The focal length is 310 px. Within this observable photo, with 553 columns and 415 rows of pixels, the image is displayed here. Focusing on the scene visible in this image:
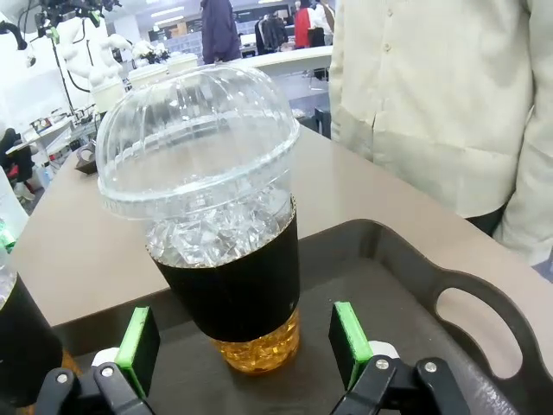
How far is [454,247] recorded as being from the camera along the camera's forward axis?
0.844 feet

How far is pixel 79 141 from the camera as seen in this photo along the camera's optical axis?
2.117 metres

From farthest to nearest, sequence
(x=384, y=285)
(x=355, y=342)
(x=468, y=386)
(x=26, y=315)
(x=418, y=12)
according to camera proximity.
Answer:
(x=418, y=12) > (x=384, y=285) > (x=468, y=386) > (x=26, y=315) > (x=355, y=342)

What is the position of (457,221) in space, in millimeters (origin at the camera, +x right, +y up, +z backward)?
(186, -7, -286)

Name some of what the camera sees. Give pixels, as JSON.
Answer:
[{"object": "clear cup", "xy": [224, 251]}]

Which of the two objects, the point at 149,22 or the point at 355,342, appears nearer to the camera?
the point at 355,342

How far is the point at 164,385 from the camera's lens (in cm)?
19.1

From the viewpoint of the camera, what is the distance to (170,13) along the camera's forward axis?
4915 mm

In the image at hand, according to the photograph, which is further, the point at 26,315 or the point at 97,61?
the point at 97,61

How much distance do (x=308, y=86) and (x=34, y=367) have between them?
520.0cm

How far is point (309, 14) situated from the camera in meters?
4.863

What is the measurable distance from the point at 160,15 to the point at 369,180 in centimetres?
631.8

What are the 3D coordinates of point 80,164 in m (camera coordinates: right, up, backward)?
(-0.457, 0.117, -0.625)

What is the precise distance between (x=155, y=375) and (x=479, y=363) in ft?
0.747

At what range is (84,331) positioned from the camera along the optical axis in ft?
0.716

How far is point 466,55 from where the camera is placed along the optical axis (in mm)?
324

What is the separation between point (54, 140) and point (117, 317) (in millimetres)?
2753

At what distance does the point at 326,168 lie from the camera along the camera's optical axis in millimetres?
433
